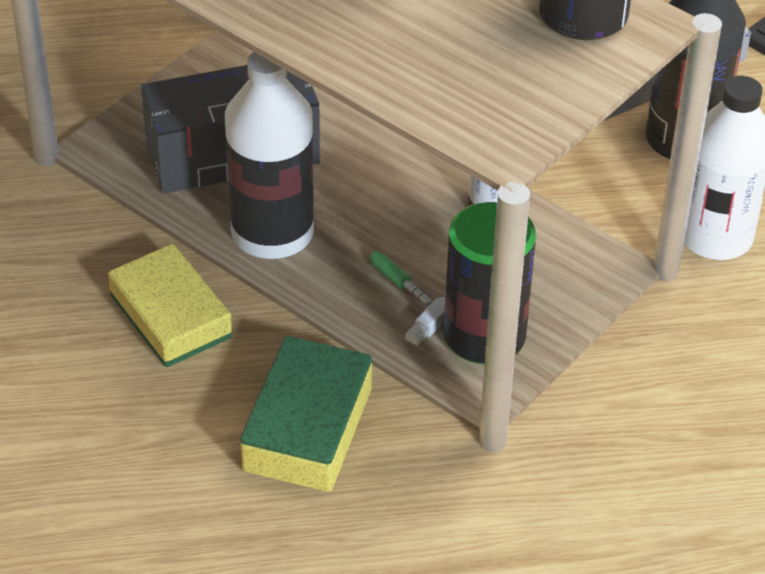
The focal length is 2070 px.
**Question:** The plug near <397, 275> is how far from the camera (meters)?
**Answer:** 1.68m

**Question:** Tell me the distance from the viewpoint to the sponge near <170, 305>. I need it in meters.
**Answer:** 1.64m

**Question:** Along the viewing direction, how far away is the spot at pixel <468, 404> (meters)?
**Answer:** 1.61m

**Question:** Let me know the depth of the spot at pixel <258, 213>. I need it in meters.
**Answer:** 1.67m

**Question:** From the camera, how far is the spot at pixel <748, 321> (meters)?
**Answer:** 1.68m

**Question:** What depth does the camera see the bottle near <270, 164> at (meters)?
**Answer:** 1.63m

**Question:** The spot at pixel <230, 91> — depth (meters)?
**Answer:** 1.75m

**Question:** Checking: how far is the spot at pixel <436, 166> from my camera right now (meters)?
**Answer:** 1.79m

